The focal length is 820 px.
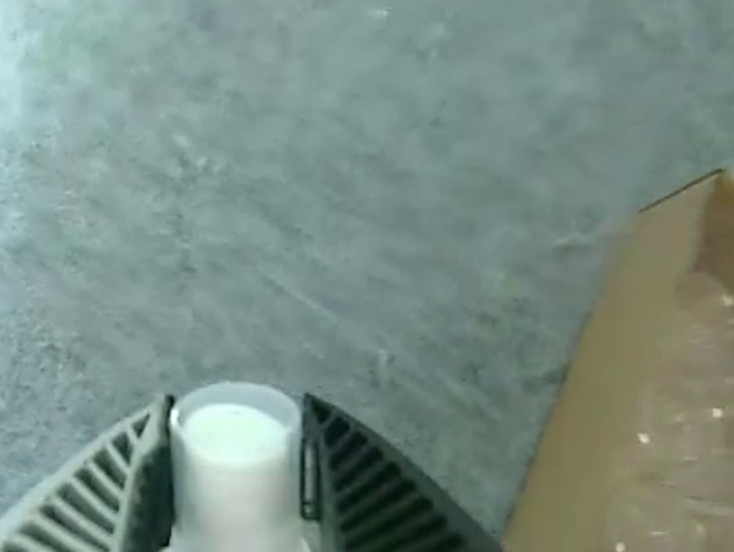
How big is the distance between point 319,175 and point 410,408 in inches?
4.07

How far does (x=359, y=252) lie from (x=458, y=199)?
0.05 m

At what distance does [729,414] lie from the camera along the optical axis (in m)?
0.36

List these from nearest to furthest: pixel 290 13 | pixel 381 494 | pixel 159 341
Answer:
1. pixel 381 494
2. pixel 159 341
3. pixel 290 13

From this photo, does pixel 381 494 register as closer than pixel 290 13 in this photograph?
Yes

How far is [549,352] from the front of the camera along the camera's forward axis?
34.8cm

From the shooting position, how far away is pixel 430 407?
1.055 feet

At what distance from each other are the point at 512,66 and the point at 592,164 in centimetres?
5.9

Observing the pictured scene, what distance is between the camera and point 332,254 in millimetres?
333

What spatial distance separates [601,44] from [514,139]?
0.08m

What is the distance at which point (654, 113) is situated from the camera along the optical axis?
1.361ft

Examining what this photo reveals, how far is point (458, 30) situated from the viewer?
15.60 inches

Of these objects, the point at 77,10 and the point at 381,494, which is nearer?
the point at 381,494

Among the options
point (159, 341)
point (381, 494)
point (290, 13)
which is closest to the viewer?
point (381, 494)

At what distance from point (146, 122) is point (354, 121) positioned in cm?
8.9

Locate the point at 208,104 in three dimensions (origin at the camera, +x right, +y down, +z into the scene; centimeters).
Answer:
(-6.6, -7.1, 34.1)

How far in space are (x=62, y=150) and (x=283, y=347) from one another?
0.12 meters

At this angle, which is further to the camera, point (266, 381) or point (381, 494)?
point (266, 381)

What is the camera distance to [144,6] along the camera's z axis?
0.35 m

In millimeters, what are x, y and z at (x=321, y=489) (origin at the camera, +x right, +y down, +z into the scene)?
(-7, 31, 118)

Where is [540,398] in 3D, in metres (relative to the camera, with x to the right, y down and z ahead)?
(0.070, 0.050, 0.339)

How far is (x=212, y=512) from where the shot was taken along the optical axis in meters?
0.12

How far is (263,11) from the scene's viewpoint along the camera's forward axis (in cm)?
36.7
